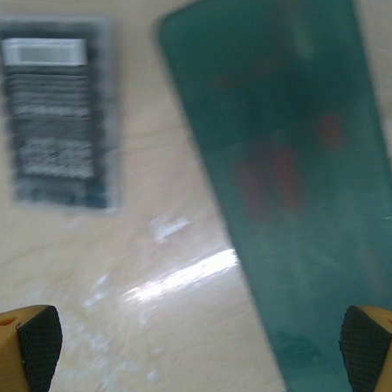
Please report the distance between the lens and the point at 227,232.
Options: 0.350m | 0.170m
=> 0.170m
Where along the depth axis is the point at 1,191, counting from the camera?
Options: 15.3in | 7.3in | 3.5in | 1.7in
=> 7.3in
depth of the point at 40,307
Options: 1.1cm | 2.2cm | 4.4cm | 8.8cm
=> 8.8cm
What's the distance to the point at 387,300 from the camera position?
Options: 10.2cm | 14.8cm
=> 14.8cm
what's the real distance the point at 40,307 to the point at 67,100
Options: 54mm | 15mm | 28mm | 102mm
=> 102mm
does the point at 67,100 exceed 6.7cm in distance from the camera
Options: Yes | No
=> Yes
